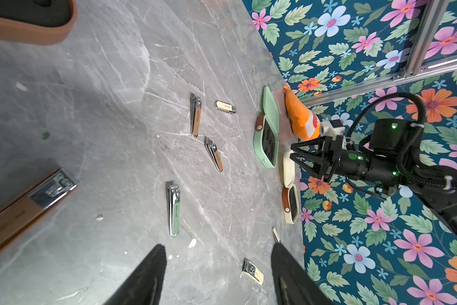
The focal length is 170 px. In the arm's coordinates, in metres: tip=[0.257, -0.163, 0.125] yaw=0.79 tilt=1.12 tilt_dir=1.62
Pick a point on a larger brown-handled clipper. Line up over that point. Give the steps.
Larger brown-handled clipper: pixel (30, 197)
Where the gripper would land: (123, 232)
Gap right in the image ~ -0.067 m
Gap up in the image ~ 0.028 m
Image right, in the arm's axes = (cos(yaw), sin(yaw)) = (cos(0.79), sin(0.79)) = (0.704, 0.710)
Image up, in the arm's axes = (-sin(yaw), cos(yaw)) = (-0.710, 0.704)
Move = gap right * image right + gap up * image up = -0.067 * (0.704, 0.710) + 0.028 * (-0.710, 0.704) = (-0.067, -0.028) m
Goal = tip + move = (0.257, -0.163) + (-0.067, -0.028) = (0.190, -0.191) m
Length of the move = sqrt((-0.067)**2 + (-0.028)**2) = 0.073 m
Lined up before the move (within 0.02 m)? 0.073 >= 0.02, so no
